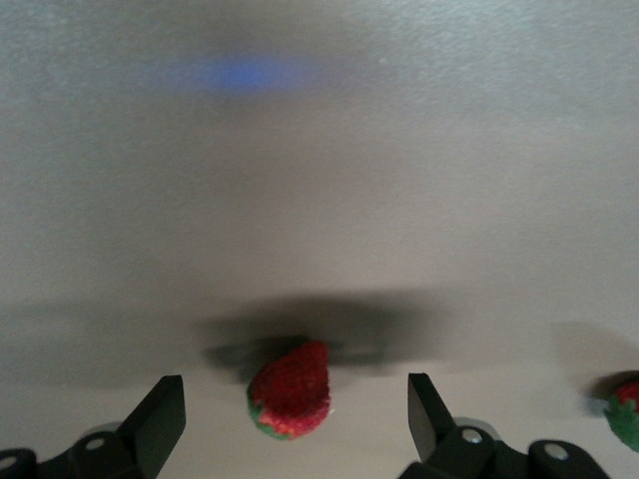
jaw tip to the strawberry distance: 0.02 meters
